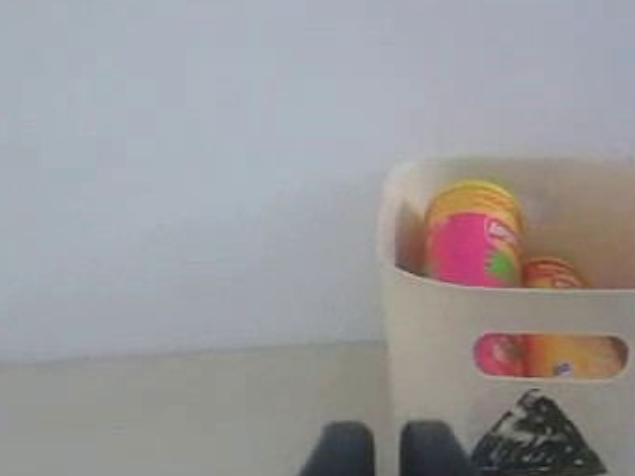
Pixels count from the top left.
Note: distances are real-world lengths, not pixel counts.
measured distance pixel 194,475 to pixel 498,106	32.5 cm
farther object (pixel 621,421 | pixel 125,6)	Pixel 125,6
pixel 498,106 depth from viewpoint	65.0 cm
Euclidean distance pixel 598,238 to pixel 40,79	39.8 cm
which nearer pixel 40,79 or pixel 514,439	Pixel 514,439
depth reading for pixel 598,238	64.6 cm
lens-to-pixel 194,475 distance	56.5 cm
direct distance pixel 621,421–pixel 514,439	5.5 cm
